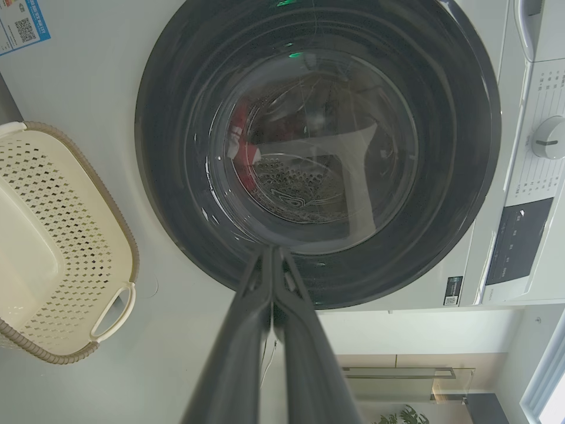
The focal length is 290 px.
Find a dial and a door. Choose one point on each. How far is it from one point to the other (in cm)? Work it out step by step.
Dial: pixel (555, 136), depth ≈ 31.4 cm
Door: pixel (464, 194), depth ≈ 33.1 cm
Difference across the image ≈ 12.1 cm
Depth difference = 33.1 − 31.4 = 1.7 cm
Total distance = √(difference across the image² + depth difference²) = √(12.1² + 1.7²) = 12.2 cm
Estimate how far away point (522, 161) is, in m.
0.341
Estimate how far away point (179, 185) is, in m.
0.405
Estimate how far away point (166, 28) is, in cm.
30.6
